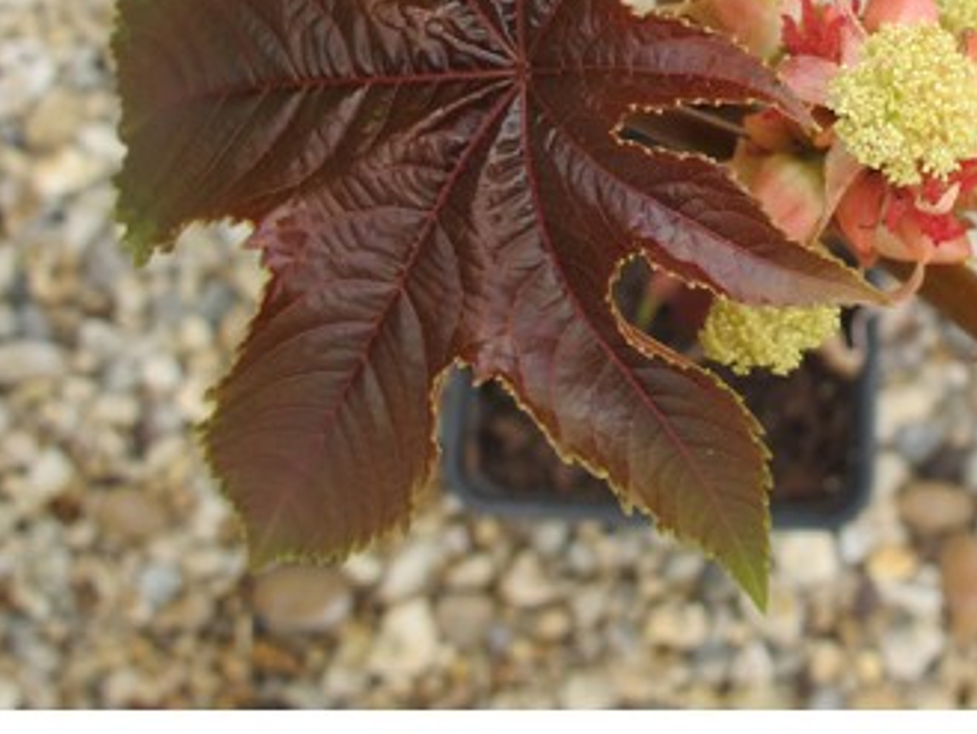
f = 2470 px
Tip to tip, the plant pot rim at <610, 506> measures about 0.114 m.
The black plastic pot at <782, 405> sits 0.650 m from the camera.
